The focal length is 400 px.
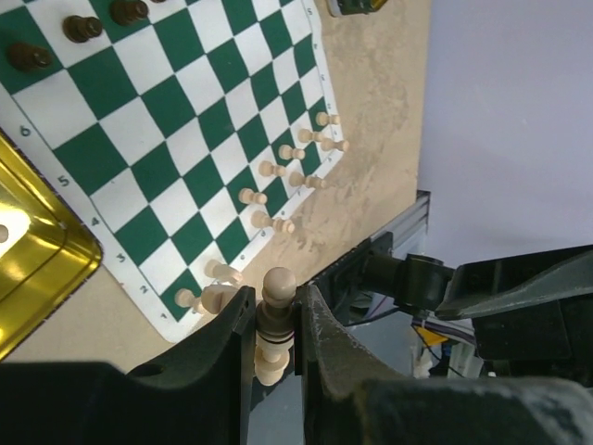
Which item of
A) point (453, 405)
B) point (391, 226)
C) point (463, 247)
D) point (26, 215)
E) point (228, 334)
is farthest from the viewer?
point (463, 247)

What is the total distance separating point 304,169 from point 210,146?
149 mm

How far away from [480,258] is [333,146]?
505 millimetres

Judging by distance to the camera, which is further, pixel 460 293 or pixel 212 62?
pixel 212 62

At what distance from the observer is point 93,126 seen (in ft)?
0.89

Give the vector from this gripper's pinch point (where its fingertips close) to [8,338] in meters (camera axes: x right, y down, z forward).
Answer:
(-0.149, 0.036, 0.065)

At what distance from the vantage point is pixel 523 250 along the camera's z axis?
77.0 centimetres

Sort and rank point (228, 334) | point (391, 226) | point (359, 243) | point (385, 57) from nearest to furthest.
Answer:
1. point (228, 334)
2. point (385, 57)
3. point (359, 243)
4. point (391, 226)

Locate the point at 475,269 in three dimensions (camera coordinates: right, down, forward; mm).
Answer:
(110, 29, 242)

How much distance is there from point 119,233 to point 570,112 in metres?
0.72

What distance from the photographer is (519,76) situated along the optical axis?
68.4 centimetres

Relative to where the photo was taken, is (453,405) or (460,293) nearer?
(453,405)

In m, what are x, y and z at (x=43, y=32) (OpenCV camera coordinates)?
(-0.150, -0.112, 0.237)

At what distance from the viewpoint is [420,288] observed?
22.17 inches

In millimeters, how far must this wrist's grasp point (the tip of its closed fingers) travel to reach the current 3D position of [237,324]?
48

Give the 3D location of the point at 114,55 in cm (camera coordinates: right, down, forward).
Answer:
(-12.4, -11.4, 27.3)

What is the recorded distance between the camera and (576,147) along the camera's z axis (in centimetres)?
66.4

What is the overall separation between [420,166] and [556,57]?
0.987 ft

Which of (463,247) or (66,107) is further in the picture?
(463,247)

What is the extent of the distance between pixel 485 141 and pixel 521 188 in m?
0.11

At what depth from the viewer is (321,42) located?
45.6 cm

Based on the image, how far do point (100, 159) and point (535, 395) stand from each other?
296mm

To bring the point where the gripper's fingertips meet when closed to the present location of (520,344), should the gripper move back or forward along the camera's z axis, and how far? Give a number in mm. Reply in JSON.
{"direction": "forward", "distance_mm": 84}

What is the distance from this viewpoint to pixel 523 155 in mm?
718

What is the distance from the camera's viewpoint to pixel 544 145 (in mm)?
692

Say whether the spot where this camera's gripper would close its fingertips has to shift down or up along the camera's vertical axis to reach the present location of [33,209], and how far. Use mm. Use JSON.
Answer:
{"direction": "up", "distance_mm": 34}

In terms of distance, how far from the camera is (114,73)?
276mm
